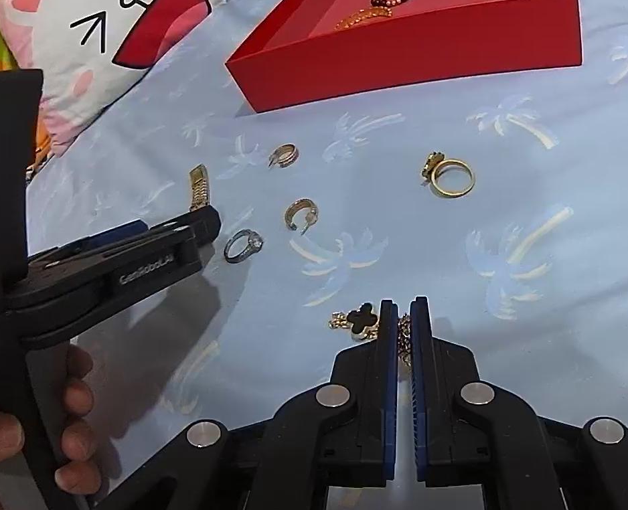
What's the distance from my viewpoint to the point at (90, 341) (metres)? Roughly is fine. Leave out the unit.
0.24
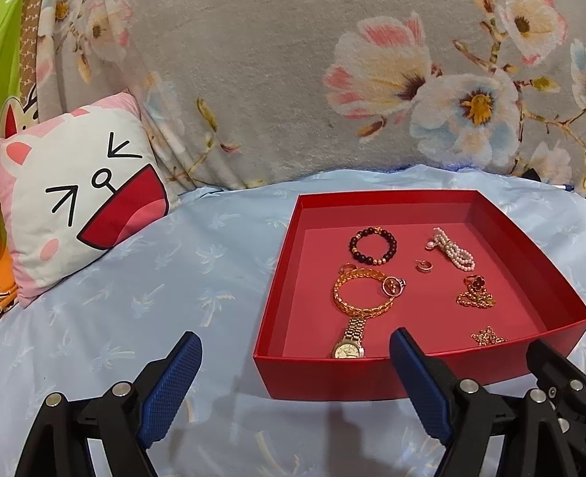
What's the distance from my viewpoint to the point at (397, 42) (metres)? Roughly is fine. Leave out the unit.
0.31
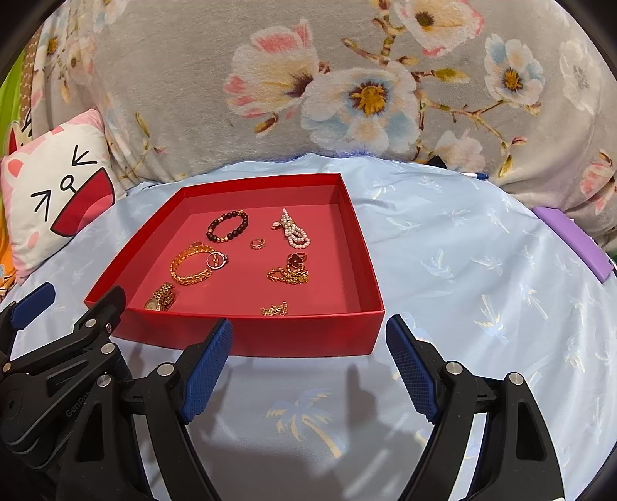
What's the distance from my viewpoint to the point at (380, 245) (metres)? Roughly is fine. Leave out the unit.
0.26
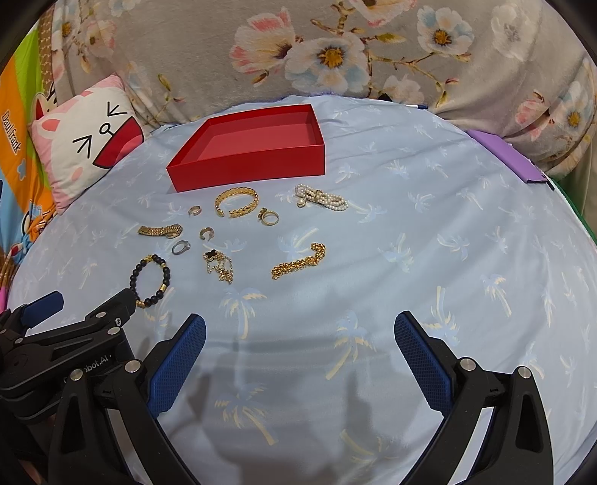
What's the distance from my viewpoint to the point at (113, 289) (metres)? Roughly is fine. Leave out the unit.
0.22
